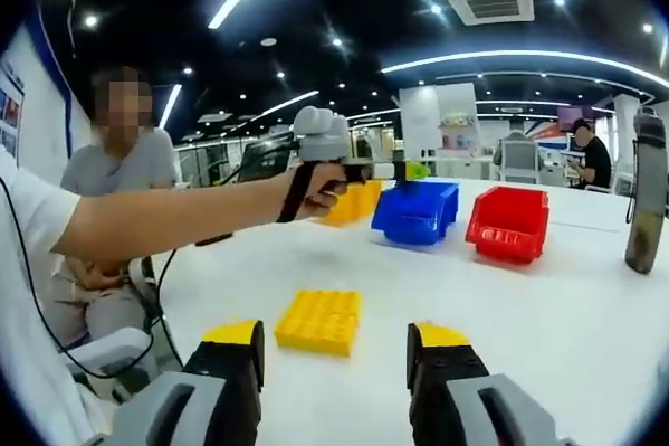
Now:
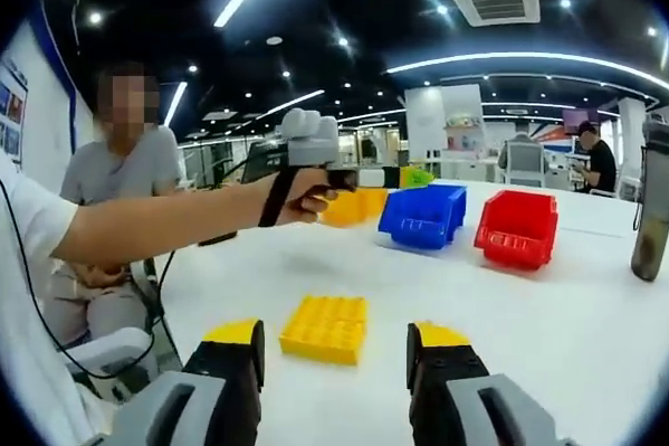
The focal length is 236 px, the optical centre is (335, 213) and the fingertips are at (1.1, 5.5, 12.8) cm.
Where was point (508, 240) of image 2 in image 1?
[500, 235]
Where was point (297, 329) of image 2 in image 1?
[291, 322]
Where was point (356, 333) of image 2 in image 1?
[349, 326]
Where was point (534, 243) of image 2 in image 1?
[525, 237]
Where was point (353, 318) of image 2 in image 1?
[346, 311]
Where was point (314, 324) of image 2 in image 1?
[308, 318]
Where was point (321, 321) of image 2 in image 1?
[315, 315]
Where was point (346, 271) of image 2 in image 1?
[340, 267]
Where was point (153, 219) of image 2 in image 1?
[154, 215]
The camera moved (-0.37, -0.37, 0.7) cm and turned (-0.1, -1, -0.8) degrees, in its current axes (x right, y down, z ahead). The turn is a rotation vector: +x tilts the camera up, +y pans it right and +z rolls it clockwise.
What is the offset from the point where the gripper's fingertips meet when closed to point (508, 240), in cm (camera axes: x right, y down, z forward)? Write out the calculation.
Match in image 1: (500, 235)
Lens distortion: too large to triangulate
Estimated depth ≈ 24.2 cm
Right of the camera ≈ 22.4 cm
Down from the camera ≈ 3.5 cm
From the fingertips = (right, down, depth) − fingertips = (22.4, 3.5, 24.2) − (1.1, 5.5, 12.8) = (21.3, -2.0, 11.4) cm
Between the fingers? no
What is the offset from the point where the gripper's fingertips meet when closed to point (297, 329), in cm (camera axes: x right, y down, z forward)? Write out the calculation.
Match in image 1: (291, 322)
Lens distortion: small
Without the rotation = (291, 322) rotated by (0.1, 1, 0.8) degrees = (294, 321)
Disparity in y = 321 − 329 = -8 px, too small to triangulate
Estimated depth ≈ 17.6 cm
Right of the camera ≈ -3.1 cm
Down from the camera ≈ 9.5 cm
From the fingertips = (right, down, depth) − fingertips = (-3.1, 9.5, 17.6) − (1.1, 5.5, 12.8) = (-4.2, 4.0, 4.8) cm
Between the fingers? no
